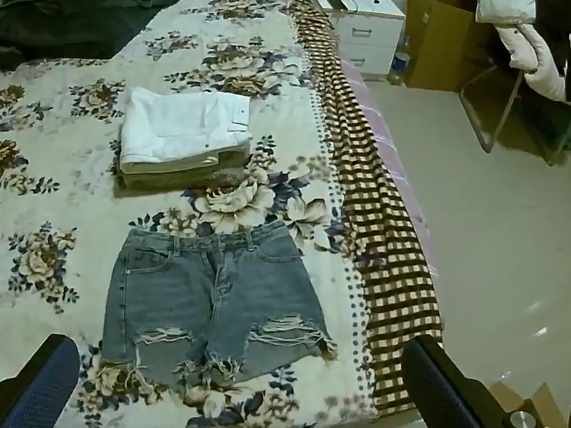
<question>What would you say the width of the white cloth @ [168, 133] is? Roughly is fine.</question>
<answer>30 centimetres</answer>
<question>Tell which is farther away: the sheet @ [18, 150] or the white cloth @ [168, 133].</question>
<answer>the sheet</answer>
